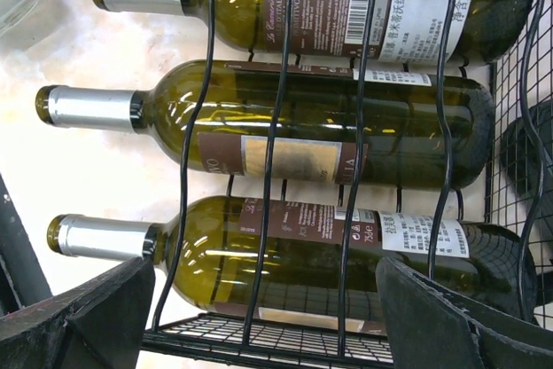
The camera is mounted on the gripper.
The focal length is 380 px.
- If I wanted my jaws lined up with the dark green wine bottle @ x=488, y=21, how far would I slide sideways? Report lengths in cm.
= 13.9 right
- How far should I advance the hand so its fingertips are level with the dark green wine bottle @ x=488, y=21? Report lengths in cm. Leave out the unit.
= 16.2
